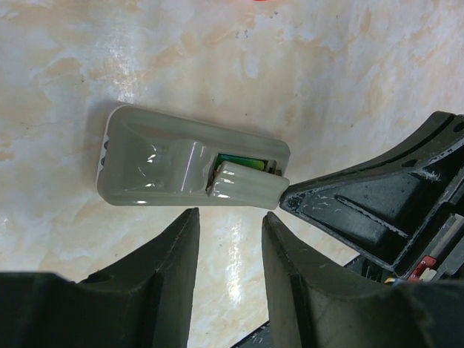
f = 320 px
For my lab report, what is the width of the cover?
0.9 in

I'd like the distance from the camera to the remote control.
6.2 in

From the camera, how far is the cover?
7.6 in

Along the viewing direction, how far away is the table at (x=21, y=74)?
5.1 in

